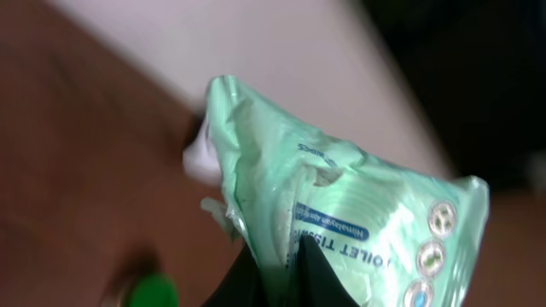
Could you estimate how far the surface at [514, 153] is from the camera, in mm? 779 millimeters
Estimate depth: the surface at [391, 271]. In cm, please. 10.5 centimeters
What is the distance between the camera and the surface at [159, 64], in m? 0.550 meters
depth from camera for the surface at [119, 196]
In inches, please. 17.0 inches
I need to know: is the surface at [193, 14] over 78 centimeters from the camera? no
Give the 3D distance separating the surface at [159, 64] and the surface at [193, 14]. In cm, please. 13.9 centimeters
